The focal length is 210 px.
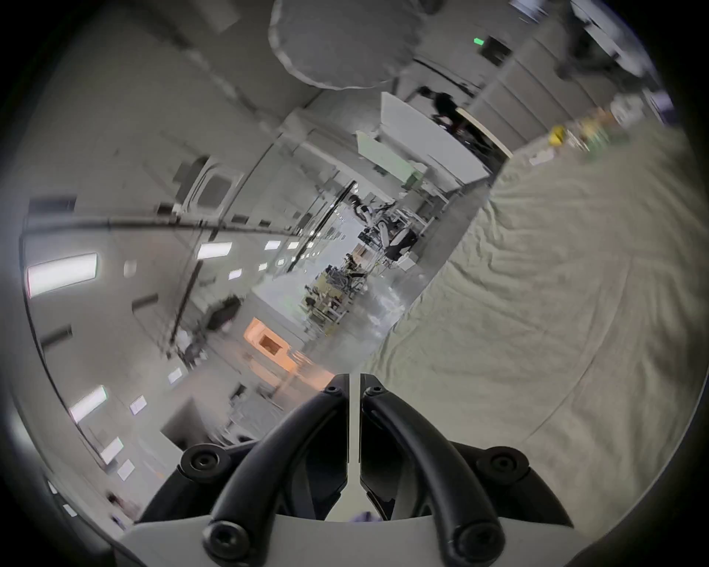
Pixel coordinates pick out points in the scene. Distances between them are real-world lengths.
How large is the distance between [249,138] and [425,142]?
4406 millimetres

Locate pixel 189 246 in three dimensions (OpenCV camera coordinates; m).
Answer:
(-4.122, -0.952, 4.168)

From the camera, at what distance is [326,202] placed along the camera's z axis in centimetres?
749.8

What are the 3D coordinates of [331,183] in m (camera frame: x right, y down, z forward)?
(-0.852, -3.758, 7.215)

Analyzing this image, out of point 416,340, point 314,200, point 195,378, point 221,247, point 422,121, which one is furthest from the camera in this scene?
point 314,200

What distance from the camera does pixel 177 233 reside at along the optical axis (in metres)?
3.580

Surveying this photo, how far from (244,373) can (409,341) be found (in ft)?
24.948

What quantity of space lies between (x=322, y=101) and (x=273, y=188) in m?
3.544

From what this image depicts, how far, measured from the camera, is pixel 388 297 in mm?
3215

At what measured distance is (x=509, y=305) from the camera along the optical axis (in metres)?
0.419

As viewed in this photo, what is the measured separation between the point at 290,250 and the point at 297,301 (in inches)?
81.03

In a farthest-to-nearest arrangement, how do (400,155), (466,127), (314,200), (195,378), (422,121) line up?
(314,200) > (195,378) > (400,155) > (466,127) > (422,121)

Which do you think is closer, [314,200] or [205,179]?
[205,179]

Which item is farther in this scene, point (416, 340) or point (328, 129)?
point (328, 129)

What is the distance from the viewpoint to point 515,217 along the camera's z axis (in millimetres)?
587

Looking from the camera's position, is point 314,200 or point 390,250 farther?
point 314,200

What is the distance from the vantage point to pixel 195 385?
4.915m

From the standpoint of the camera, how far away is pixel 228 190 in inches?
121.38

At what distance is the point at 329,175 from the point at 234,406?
7.281m

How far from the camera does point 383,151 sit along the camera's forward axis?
3437 millimetres

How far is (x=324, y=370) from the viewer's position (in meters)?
3.476

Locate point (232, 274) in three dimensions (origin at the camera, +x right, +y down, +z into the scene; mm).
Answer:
(-4578, -361, 7064)

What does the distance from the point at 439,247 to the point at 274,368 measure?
21.919 ft
